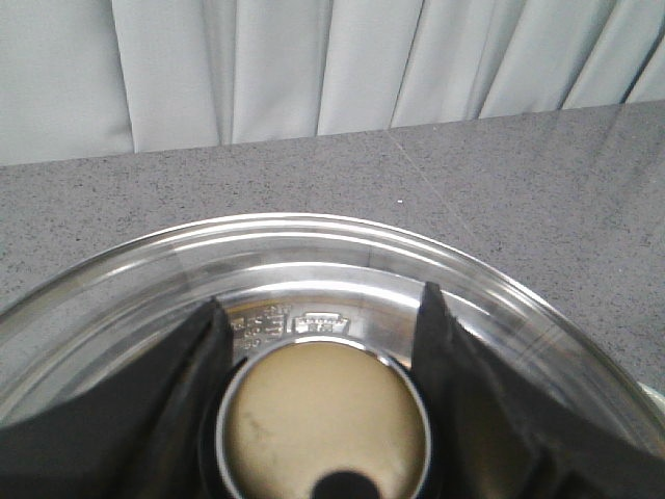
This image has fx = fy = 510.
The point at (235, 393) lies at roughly 9.8 cm from the camera.
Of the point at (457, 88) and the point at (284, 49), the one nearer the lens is the point at (284, 49).
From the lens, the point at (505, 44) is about 58.3 cm away.
